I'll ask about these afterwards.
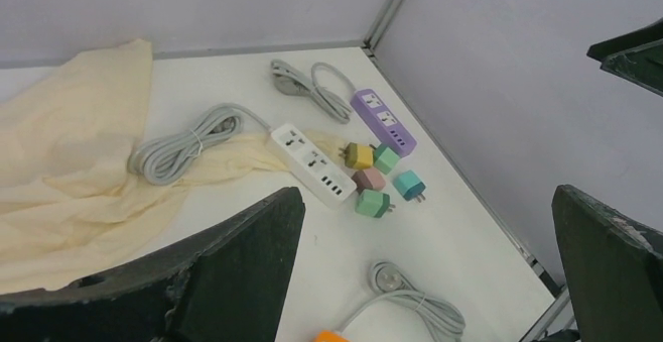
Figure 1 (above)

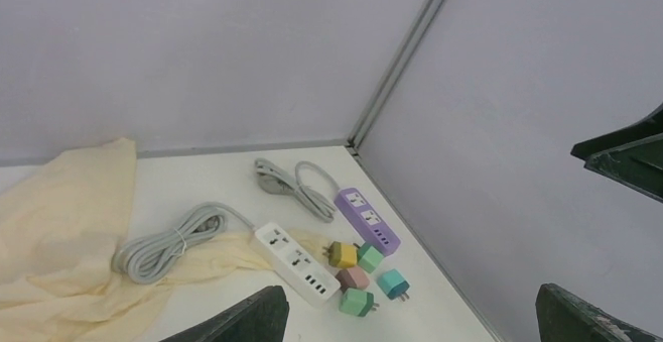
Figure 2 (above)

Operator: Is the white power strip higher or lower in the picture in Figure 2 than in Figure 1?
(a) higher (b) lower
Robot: b
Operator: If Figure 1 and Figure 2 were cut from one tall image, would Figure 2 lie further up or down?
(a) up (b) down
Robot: a
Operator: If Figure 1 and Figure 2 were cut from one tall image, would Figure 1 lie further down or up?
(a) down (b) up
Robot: a
